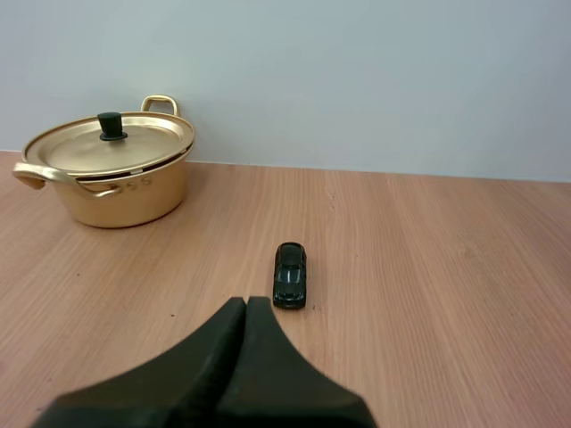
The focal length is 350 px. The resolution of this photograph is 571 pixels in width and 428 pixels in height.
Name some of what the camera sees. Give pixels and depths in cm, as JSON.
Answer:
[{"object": "toy car", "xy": [290, 274], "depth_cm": 28.3}]

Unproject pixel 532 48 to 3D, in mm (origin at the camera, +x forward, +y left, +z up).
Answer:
(380, -271, 188)

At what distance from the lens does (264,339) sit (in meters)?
0.09

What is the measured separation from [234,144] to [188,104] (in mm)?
77

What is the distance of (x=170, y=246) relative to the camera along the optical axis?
337 mm

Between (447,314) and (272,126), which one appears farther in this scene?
(272,126)

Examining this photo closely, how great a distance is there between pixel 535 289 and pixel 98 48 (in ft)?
1.75

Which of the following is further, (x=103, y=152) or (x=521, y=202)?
(x=521, y=202)

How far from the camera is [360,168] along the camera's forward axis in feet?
1.58

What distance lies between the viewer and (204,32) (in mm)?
395

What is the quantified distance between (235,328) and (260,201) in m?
0.32

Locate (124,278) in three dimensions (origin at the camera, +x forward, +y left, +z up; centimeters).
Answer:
(30.1, 14.3, -5.3)

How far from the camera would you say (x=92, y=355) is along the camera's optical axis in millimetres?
239

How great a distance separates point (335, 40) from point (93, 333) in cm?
37.4

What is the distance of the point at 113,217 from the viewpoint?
34.0 cm

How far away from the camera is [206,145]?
1.568 feet

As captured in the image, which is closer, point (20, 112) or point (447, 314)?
point (447, 314)

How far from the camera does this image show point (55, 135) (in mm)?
374
